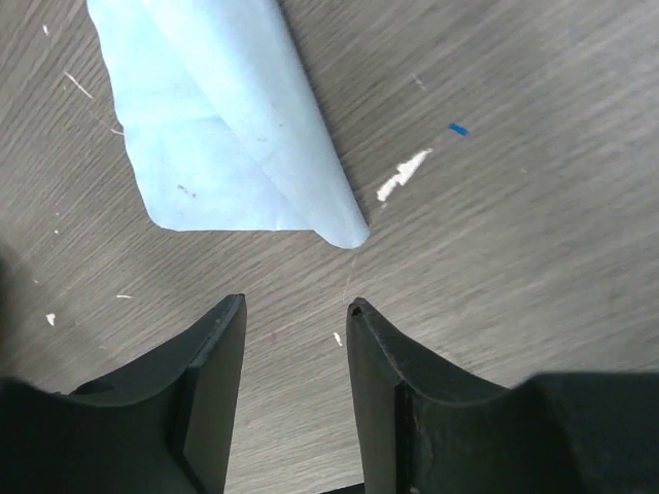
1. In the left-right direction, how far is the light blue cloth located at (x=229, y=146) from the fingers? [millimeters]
28 millimeters to the left.
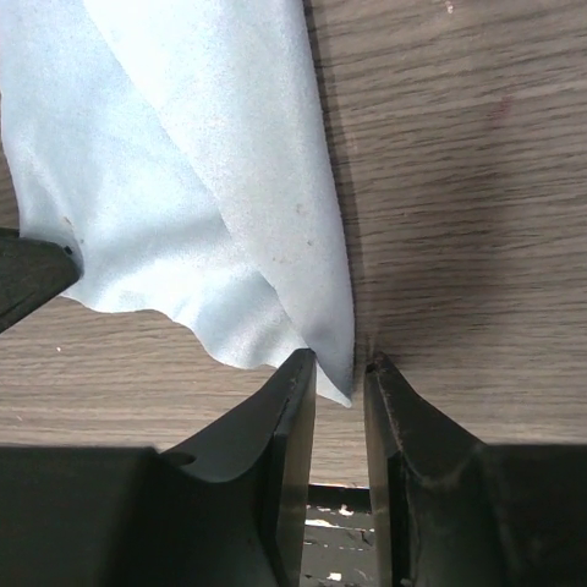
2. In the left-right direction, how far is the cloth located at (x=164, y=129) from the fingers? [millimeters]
44 millimeters to the left.
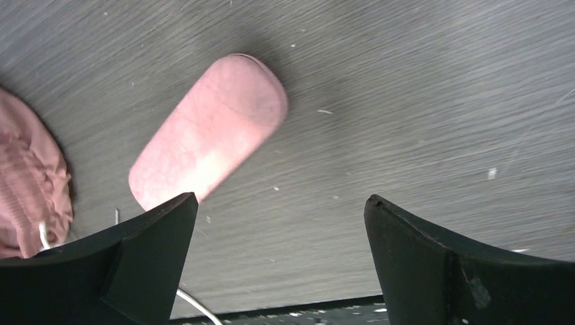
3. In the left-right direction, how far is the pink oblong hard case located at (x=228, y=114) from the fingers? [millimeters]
32 millimeters to the left.
